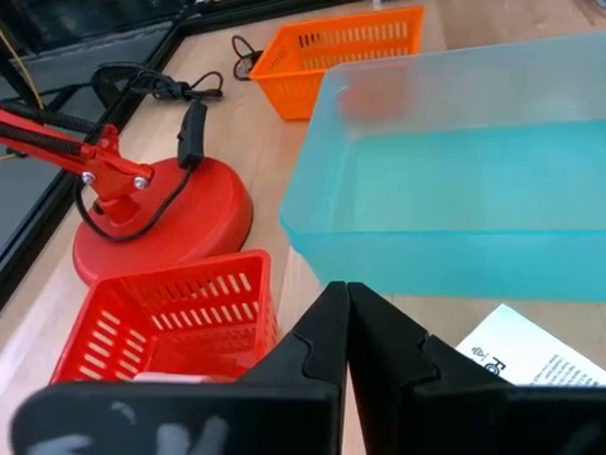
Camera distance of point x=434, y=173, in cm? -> 31.5 cm.
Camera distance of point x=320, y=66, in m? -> 0.448 m.
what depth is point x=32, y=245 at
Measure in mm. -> 359 mm.
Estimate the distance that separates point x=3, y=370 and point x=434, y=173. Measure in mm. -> 341 mm.
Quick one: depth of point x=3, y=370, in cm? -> 28.2 cm.
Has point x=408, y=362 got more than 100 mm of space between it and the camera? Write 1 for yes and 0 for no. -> 0
